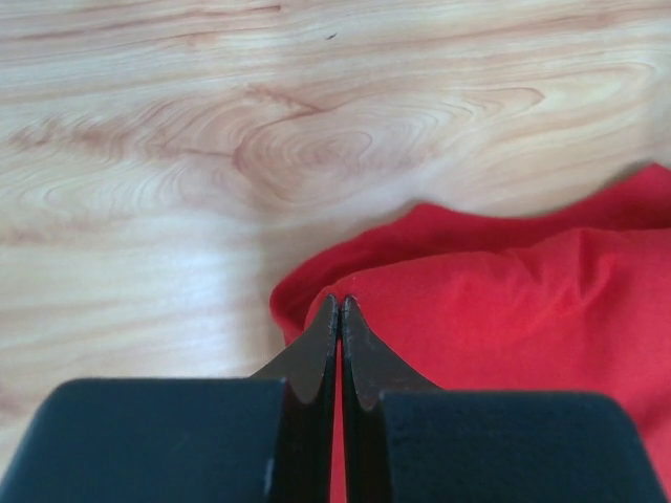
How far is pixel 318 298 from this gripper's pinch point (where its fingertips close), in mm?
32

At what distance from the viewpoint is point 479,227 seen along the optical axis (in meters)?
0.203

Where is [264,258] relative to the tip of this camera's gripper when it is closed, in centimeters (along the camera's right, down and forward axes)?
(-3.6, -1.9, 4.4)

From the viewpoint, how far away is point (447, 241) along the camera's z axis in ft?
0.655

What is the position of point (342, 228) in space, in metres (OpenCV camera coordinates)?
(0.000, -0.012, 0.196)

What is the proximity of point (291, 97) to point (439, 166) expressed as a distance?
7.6cm

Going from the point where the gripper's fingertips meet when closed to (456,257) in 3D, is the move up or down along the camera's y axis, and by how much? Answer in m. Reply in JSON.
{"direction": "up", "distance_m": 0.019}

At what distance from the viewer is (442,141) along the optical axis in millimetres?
194

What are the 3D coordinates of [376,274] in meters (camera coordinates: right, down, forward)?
(0.014, 0.008, 0.171)

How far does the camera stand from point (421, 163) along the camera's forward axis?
0.195 m

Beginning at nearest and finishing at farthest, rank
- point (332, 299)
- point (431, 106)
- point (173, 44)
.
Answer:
point (332, 299) → point (173, 44) → point (431, 106)

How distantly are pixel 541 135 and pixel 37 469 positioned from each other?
8.80 inches

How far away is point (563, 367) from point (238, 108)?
196 mm

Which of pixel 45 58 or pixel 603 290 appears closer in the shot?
pixel 45 58

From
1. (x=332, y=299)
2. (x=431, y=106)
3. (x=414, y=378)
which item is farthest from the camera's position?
(x=431, y=106)

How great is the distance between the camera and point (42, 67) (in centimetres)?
16.1

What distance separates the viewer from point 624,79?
0.663 feet

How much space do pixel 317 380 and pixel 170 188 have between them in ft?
0.443

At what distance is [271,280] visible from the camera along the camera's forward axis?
7.71 inches

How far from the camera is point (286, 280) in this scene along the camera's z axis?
192mm

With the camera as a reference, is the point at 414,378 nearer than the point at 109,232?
Yes

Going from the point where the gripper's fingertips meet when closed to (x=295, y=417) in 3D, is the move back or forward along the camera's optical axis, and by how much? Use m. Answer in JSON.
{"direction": "back", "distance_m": 0.106}

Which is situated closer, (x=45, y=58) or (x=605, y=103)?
(x=45, y=58)

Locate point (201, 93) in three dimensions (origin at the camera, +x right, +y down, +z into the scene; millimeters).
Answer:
(-60, -68, 173)

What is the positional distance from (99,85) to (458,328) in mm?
183

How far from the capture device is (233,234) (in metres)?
0.188

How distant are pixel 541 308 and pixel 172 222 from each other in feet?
0.561
